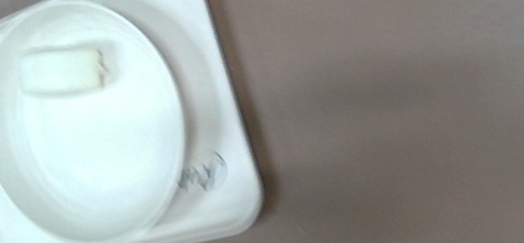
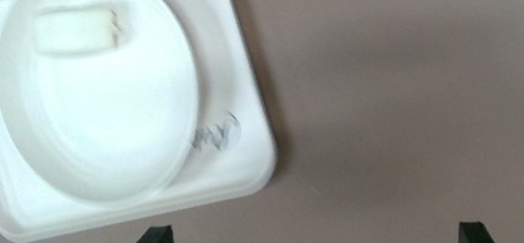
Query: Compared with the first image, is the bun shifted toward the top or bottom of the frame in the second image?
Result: top
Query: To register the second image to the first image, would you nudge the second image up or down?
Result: down
